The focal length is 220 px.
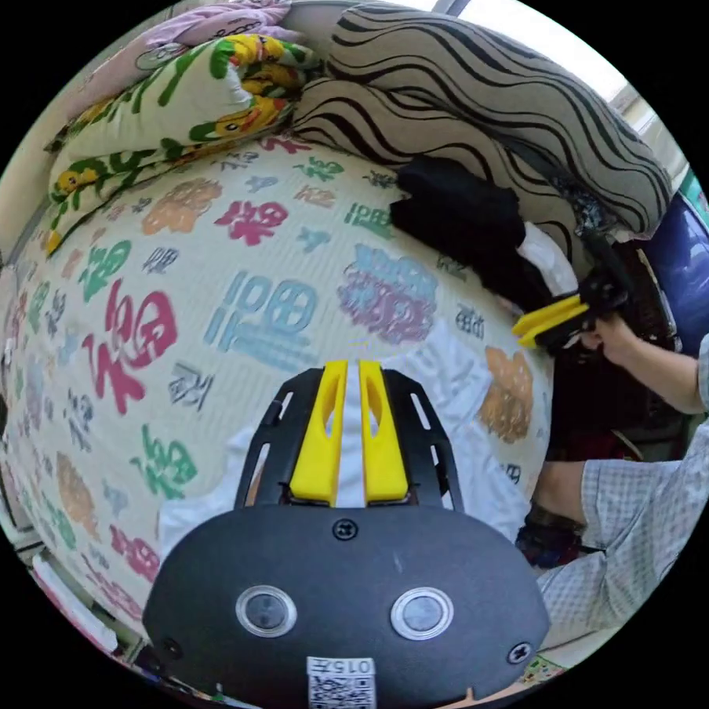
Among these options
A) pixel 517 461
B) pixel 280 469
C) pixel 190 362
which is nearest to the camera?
pixel 280 469

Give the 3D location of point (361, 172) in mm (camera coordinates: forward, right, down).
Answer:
(482, 20, -497)

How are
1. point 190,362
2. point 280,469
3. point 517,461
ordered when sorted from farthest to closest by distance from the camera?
point 517,461 > point 190,362 > point 280,469

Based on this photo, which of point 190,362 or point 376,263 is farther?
point 376,263

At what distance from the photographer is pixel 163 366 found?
0.267 m

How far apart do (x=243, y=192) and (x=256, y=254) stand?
205mm

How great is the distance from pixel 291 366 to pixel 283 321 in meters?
0.073

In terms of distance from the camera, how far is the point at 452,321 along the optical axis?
409mm

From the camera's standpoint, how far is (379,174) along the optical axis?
49.9cm

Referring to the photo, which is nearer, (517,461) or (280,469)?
(280,469)

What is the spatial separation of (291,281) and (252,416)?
0.226m

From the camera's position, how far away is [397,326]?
1.228 feet

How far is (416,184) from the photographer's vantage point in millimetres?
343

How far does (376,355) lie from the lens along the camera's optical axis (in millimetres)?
351

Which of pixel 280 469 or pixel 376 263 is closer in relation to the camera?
pixel 280 469

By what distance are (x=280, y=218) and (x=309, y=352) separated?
0.290 m

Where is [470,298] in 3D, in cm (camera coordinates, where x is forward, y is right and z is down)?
(44.3, 25.8, -12.5)

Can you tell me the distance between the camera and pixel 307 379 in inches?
4.07

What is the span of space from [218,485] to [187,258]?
1.294 ft

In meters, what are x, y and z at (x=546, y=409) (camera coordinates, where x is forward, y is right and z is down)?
(0.435, 0.505, 0.143)

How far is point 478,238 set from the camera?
1.234ft

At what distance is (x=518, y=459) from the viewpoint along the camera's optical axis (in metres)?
0.378

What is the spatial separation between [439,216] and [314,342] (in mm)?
351
